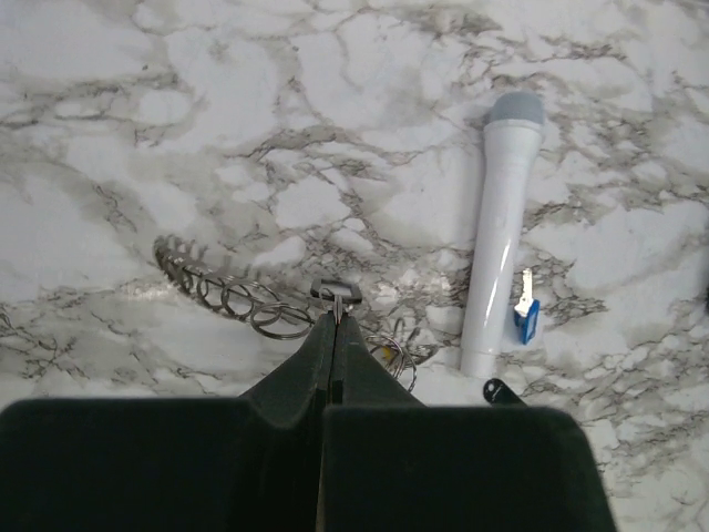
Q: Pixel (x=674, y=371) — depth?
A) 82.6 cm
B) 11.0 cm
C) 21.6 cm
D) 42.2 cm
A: D) 42.2 cm
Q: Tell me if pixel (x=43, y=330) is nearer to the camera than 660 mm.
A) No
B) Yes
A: B) Yes
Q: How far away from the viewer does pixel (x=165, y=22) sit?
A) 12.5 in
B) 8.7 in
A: A) 12.5 in
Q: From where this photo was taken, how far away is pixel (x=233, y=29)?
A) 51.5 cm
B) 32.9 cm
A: B) 32.9 cm
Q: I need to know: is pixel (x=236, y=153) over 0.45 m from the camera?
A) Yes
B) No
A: B) No
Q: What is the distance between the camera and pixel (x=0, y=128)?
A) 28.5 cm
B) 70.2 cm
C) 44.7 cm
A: A) 28.5 cm
